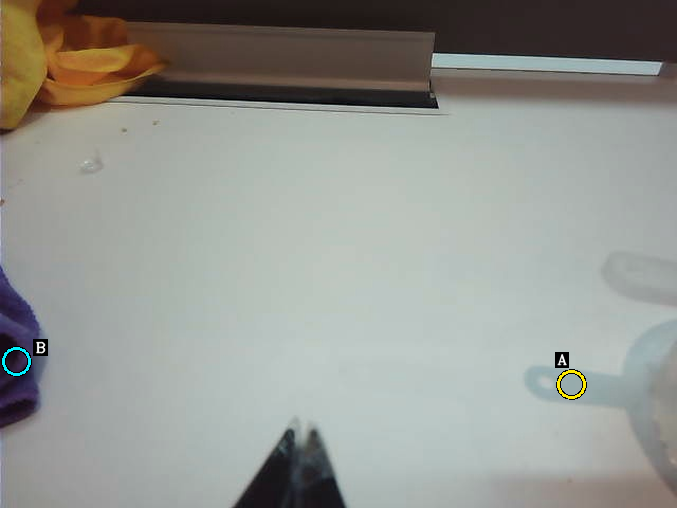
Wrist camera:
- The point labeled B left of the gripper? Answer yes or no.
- yes
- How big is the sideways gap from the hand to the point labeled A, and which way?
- right: 123 mm
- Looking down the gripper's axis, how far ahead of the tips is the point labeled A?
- approx. 121 mm
